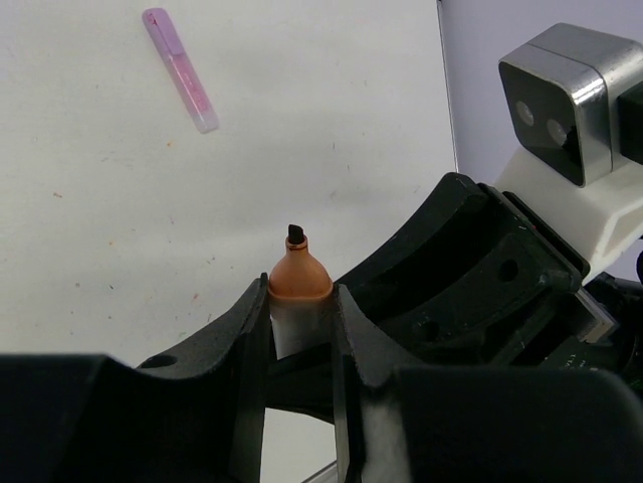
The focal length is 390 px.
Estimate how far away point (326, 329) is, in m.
0.15
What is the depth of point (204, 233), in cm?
40.1
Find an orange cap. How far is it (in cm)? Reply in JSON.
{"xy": [299, 279], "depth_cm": 13.3}
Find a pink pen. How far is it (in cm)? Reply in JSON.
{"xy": [157, 20], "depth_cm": 36.3}
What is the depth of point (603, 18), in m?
0.56
